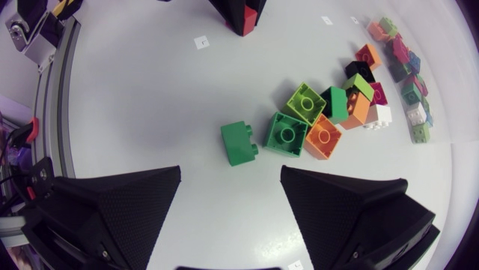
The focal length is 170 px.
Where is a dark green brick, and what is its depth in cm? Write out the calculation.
Location: (239, 142)
Edges: (233, 123), (245, 162)
Apparent span = sqrt((245 - 233)**2 + (162 - 123)**2) = 41 px
Actual span ~ 3.1 cm
Distance from the camera = focal length * actual span / apparent span = 170 * 3.1 / 41 = 12.9 cm
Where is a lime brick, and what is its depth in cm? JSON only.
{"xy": [306, 101], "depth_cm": 15.2}
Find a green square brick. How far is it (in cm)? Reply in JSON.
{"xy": [286, 133], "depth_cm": 14.8}
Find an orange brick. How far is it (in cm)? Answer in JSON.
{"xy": [323, 139], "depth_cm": 14.6}
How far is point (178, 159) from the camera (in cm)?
15.5
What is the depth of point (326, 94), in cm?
15.3
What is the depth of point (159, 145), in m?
0.16
